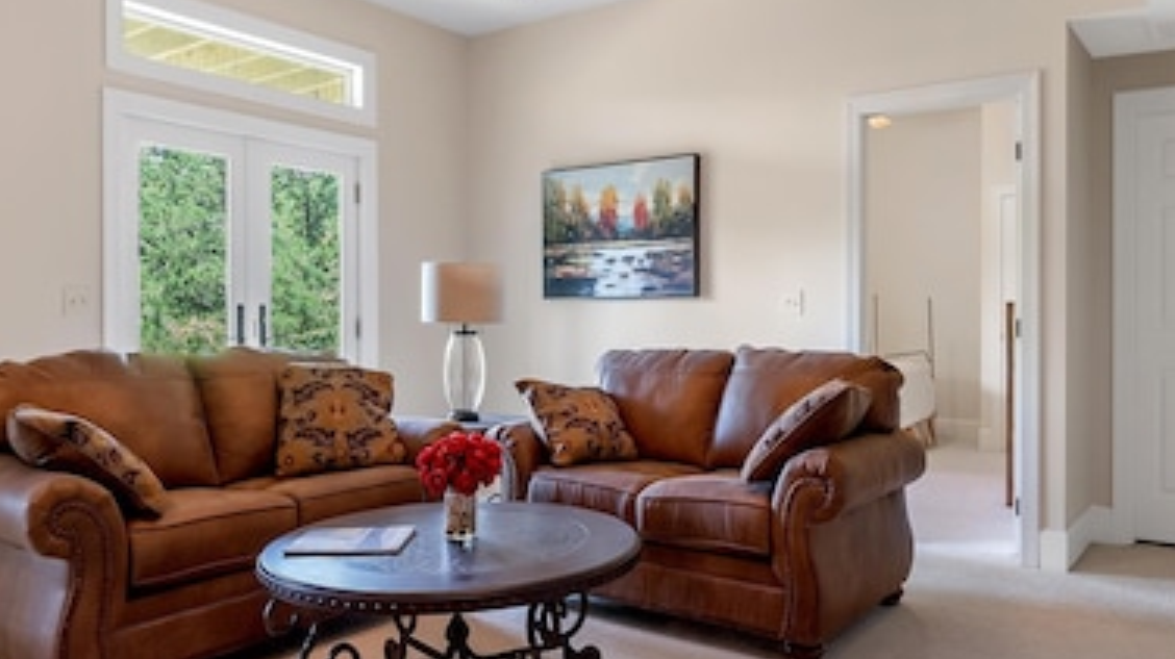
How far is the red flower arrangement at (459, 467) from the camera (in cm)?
248.8
